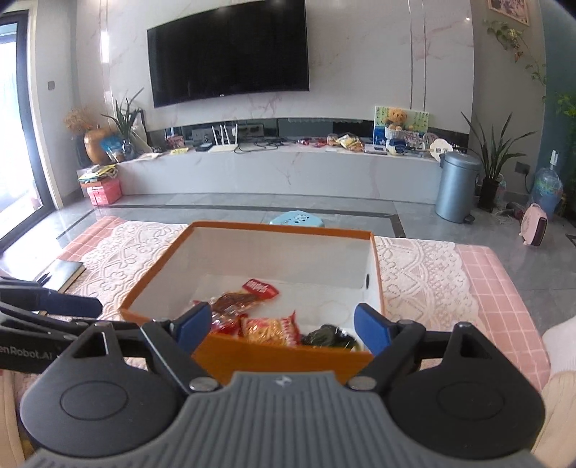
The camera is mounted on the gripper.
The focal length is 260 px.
range to the surface at column 401, row 192	160 cm.
range to the surface at column 93, row 54	153 cm.
range to the surface at column 297, row 358	23 cm.
range to the surface at column 280, row 130	180 cm.
range to the surface at column 80, row 236	65 cm.
range to the surface at column 413, row 264	49 cm.
range to the surface at column 197, row 103	174 cm.
the surface at column 197, row 103 ↔ the surface at column 80, row 236 distance	149 cm.
